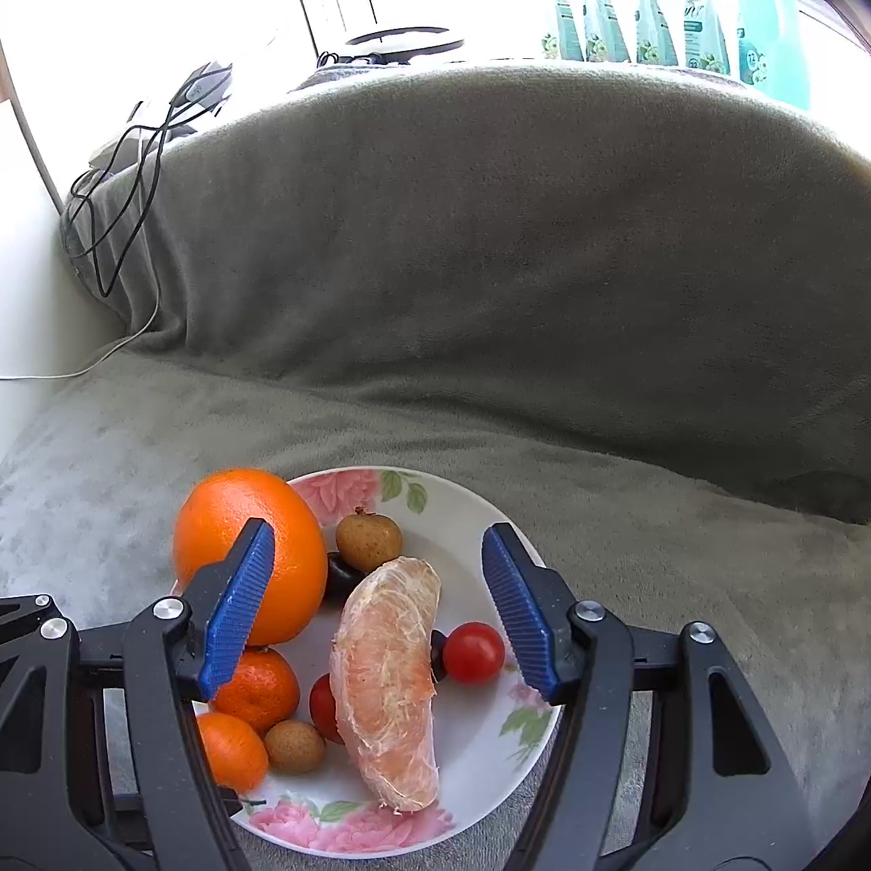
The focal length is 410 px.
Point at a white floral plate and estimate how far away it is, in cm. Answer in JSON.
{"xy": [492, 730], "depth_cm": 11.7}
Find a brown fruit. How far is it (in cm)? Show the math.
Location: (370, 539)
Endpoints: (340, 553), (395, 523)
Size in the image = √((395 - 340)² + (553 - 523)²) = 63 px
True size ≈ 2.8 cm
Distance = focal length × true size / size in the image = 410 × 2.8 / 63 = 18.2 cm
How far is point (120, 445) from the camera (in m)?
0.308
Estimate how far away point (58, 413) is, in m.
0.380
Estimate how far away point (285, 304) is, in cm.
28.5
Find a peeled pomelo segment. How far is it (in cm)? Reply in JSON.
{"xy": [380, 651], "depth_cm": 12.1}
